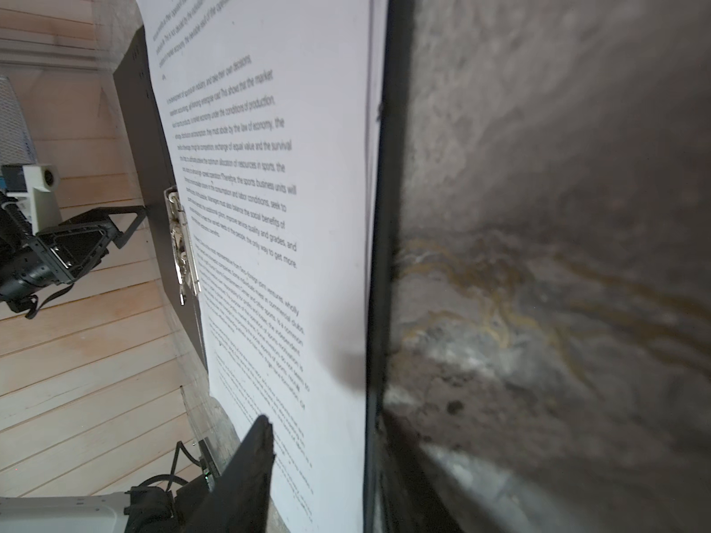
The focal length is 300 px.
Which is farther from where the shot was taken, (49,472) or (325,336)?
(49,472)

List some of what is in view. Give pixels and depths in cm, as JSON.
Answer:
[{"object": "files", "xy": [285, 184], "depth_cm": 9.5}]

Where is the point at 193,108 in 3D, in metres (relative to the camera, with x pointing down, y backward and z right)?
(-0.077, -0.145, -0.084)

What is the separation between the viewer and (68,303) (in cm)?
57.9

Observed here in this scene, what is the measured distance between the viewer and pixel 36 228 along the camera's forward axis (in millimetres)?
337

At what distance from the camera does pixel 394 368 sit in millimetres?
87

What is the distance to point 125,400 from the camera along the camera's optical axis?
0.665 metres

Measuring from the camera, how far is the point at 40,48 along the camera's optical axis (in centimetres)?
49.3

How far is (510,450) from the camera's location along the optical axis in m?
0.067

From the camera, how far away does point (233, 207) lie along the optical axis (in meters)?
0.134

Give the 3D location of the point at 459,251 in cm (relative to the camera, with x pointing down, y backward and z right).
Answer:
(-0.3, -6.4, 2.1)

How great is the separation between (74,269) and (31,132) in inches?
16.63

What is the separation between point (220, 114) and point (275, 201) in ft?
0.166

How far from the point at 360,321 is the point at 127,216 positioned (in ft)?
1.704

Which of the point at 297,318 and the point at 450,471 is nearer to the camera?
the point at 450,471

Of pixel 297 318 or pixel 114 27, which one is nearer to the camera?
pixel 297 318

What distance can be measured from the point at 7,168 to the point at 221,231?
1.303ft

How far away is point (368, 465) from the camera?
0.108 metres
